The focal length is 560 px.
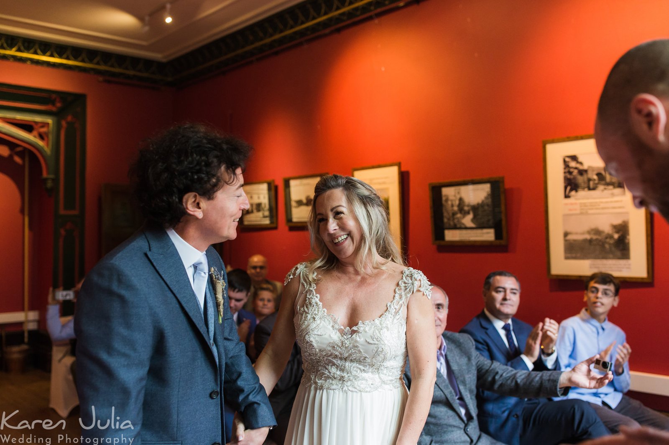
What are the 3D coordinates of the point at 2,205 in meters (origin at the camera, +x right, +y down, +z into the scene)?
(-4.90, -0.26, 8.23)

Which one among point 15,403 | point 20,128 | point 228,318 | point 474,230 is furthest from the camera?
point 20,128

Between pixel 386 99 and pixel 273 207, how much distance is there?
2.16 meters

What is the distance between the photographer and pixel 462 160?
492cm

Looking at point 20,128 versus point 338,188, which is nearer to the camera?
point 338,188

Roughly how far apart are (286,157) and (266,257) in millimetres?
1312

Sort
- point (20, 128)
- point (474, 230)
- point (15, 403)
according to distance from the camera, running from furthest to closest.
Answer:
point (20, 128)
point (15, 403)
point (474, 230)

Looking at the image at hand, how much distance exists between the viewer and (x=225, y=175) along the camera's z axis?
1857mm

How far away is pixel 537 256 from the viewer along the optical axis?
14.5ft

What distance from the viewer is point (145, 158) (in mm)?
1794

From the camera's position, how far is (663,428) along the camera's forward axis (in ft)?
11.6

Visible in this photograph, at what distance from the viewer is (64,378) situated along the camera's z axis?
19.3 feet

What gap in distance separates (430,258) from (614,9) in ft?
8.09

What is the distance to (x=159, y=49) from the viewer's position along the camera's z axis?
26.4 ft

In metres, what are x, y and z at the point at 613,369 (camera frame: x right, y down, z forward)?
(1.90, 1.00, 3.80)

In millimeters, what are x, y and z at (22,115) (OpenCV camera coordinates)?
(-4189, -1447, 7492)

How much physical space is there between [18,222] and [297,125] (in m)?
4.77

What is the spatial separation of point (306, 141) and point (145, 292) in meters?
5.04

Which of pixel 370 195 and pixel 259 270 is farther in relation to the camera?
pixel 259 270

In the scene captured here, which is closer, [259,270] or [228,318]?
[228,318]

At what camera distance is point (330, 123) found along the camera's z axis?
20.4ft

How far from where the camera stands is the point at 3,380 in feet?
24.2

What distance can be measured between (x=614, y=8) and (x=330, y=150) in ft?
10.2
